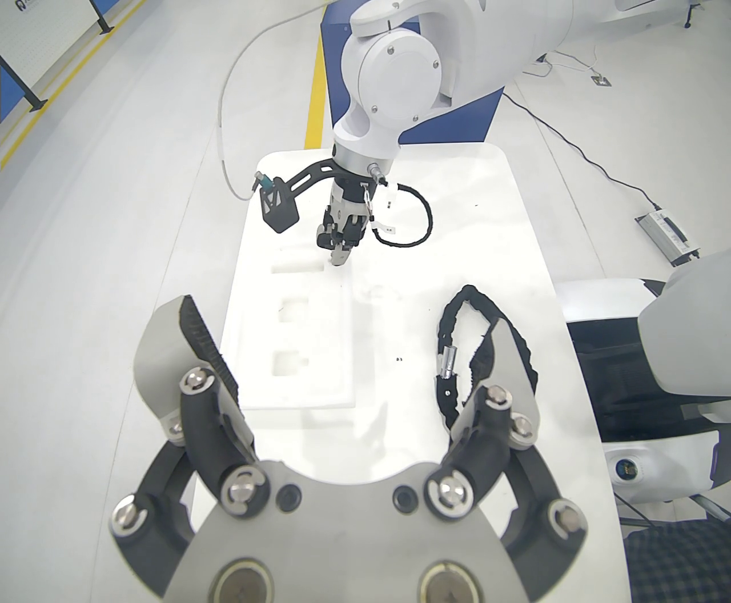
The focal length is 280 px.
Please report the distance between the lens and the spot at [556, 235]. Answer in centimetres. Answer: Approx. 124.2cm.
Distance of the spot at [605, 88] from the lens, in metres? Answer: Approx. 1.698m.
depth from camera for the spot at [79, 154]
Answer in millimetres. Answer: Approx. 1708mm.
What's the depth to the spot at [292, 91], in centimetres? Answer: Approx. 182.5cm.
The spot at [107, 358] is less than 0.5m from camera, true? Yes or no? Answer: No.
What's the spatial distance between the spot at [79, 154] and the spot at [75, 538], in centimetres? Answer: Approx. 223.5cm.
